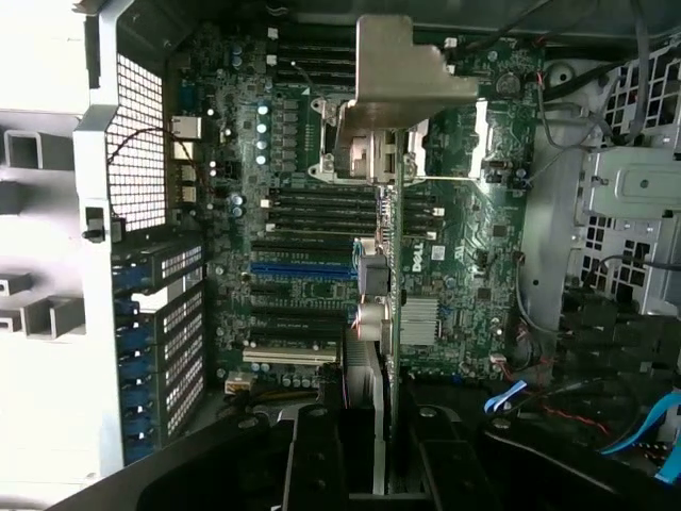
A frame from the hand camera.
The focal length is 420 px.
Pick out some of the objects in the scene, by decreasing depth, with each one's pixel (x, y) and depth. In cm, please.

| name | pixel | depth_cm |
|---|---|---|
| gray metal bracket | [50, 317] | 38.9 |
| silver heat sink | [419, 322] | 38.6 |
| green computer motherboard | [282, 292] | 38.6 |
| blue ribbon cable | [495, 402] | 30.3 |
| gray metal bracket | [400, 83] | 8.3 |

